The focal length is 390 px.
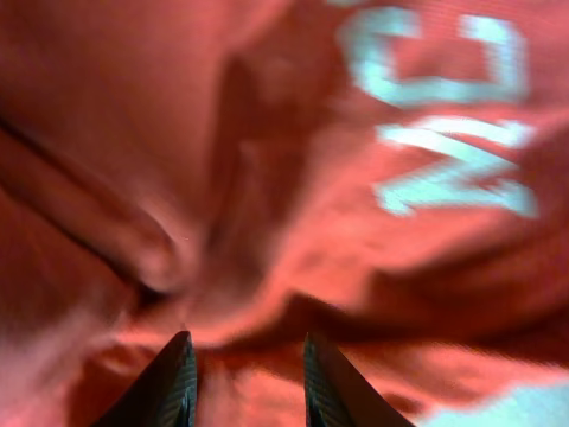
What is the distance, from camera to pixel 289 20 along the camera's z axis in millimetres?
81

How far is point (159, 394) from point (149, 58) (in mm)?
69

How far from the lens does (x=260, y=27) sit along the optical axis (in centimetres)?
8.2

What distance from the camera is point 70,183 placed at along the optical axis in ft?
0.329

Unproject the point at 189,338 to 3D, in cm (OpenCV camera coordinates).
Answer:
(-2.2, 2.9, 8.7)

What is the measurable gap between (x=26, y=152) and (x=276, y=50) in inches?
2.78

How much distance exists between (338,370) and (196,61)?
71 mm

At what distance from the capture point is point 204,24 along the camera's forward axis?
8.0 cm

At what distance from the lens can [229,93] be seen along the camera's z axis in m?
0.090

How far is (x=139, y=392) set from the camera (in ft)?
0.206

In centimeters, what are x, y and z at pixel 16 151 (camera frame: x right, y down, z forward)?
(-7.1, -1.7, 9.6)

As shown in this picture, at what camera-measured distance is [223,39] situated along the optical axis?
3.26 inches

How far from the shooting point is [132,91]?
3.49 inches

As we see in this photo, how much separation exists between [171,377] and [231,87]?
0.209ft

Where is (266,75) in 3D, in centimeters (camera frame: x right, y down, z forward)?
(-0.4, -3.2, 8.8)

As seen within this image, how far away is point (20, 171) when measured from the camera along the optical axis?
9.8 cm
